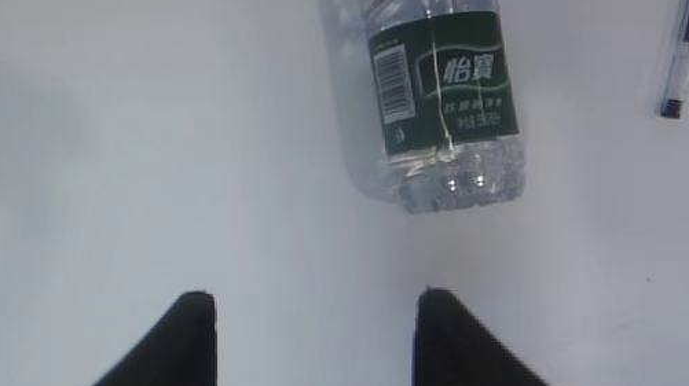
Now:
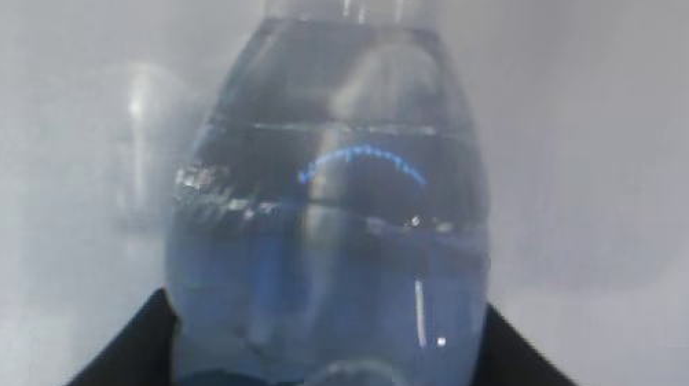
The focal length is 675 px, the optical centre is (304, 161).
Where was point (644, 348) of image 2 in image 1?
[575, 14]
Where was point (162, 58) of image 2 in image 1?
out of view
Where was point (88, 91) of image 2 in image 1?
out of view
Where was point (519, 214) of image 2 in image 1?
out of view
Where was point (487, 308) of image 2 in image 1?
on the gripper
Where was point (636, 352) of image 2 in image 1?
[572, 16]
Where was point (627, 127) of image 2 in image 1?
out of view
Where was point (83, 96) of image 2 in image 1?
out of view
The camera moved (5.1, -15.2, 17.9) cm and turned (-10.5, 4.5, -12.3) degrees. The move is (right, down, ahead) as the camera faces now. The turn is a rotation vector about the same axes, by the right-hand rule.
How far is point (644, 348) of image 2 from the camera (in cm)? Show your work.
In image 1: (575, 14)
Lens distortion: small
Corrected for the turn = (575, 14) rotated by (10.5, -4.5, 12.3) degrees = (566, -56)
Disparity in y = -56 - 348 = -404 px
Pixels from centre = -56 - 161 = -217 px
Depth = (focal length × move down - pixels from centre × move ahead) / disparity = (675 × (-15.2) - (-217) × 17.9) / (-404) = (-10260 - (-3884.3)) / (-404) = -6375.7 / (-404) = 15.8 cm
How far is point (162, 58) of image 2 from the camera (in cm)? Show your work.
In image 1: out of view, so can't triangulate
Estimated depth ≈ 13.6 cm
